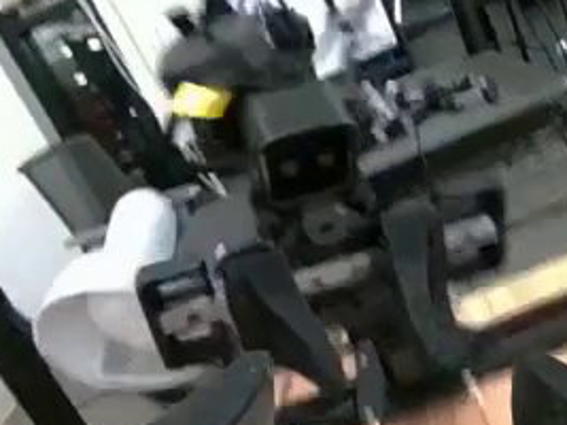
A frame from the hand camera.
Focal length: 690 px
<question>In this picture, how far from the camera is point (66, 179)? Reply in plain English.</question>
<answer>Point (66, 179) appears at a camera distance of 284.1cm.</answer>
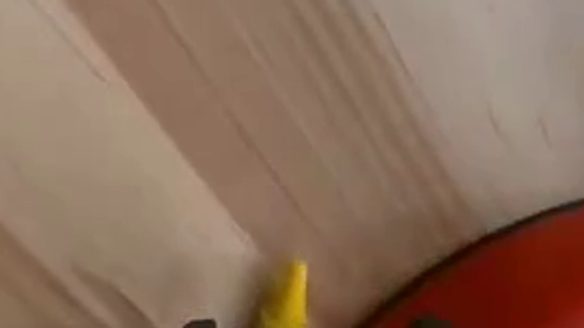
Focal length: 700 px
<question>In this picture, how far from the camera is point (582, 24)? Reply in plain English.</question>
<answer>Point (582, 24) appears at a camera distance of 12.1cm.</answer>
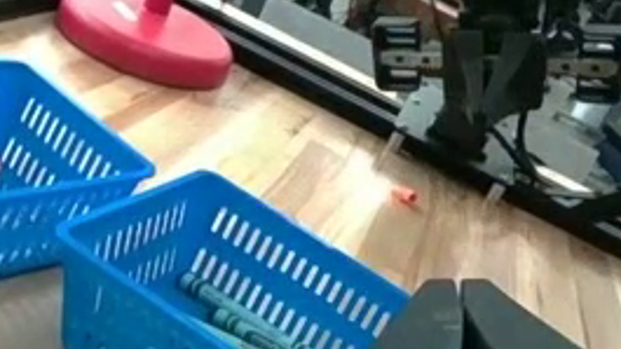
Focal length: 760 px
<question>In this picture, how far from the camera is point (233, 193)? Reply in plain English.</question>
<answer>Point (233, 193) appears at a camera distance of 39.2cm.</answer>
